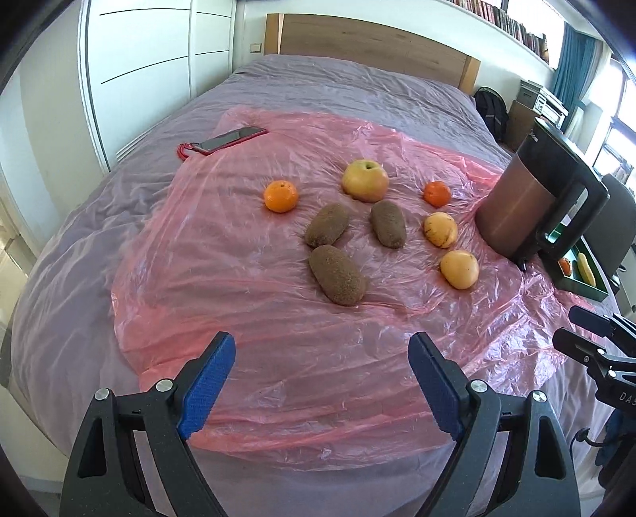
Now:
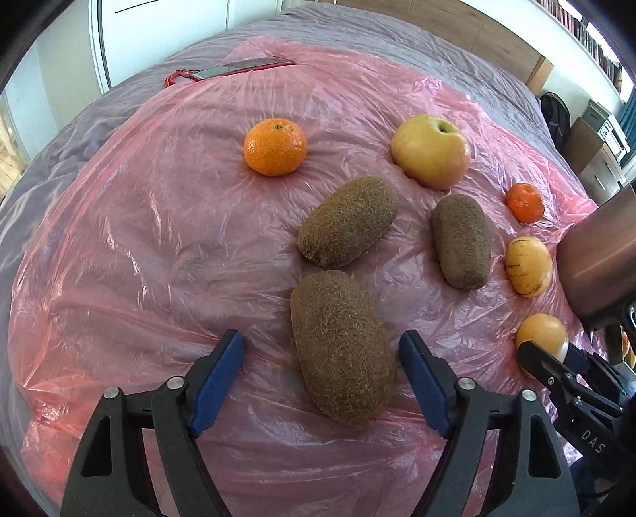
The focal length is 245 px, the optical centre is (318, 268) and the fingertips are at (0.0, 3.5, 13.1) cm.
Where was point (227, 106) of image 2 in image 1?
[241, 173]
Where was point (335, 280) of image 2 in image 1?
[327, 247]
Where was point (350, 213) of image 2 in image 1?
[328, 221]
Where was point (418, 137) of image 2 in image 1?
[355, 175]
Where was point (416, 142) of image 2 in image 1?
[355, 178]
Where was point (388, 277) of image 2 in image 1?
[351, 247]
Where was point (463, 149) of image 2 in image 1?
[382, 176]
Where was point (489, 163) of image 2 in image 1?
[408, 176]
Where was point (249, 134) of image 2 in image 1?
[266, 191]
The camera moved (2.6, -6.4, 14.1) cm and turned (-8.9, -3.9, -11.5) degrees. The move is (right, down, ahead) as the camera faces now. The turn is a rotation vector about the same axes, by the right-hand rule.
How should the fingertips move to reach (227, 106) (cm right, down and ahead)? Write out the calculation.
Same point in image 1: (241, 173)
Lens distortion: too large to triangulate
Estimated depth ≈ 18.0 cm
Right of the camera ≈ -8.6 cm
Down from the camera ≈ -15.2 cm
From the fingertips = (right, down, depth) - fingertips = (-8.6, -15.2, 18.0) - (0.0, 3.5, 13.1) = (-8.6, -18.7, 4.9) cm
Between the fingers? no
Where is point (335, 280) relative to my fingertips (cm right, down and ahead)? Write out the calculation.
Same point in image 1: (327, 247)
Lens distortion: small
Corrected for the turn = (327, 247) rotated by (8.9, 3.9, 11.5) degrees = (352, 212)
Shift in y = 212 - 280 = -68 px
Pixels from centre = 212 - 268 = -56 px
Depth = (focal length · move down - pixels from centre · move ahead) / shift = (245 · (-6.4) - (-56) · 14.1) / (-68) = (-1568 - (-789.6)) / (-68) = -778.4 / (-68) = 11.4 cm
Right of the camera = (x - centre x) · depth / focal length = (335 - 318) · 11.4 / 245 = 0.8 cm
Down from the camera = (y - centre y) · depth / focal length = (280 - 268) · 11.4 / 245 = 0.6 cm
From the fingertips = (right, down, depth) - fingertips = (0.8, 0.6, 11.4) - (0.0, 3.5, 13.1) = (0.8, -2.9, -1.7) cm
Between the fingers? no
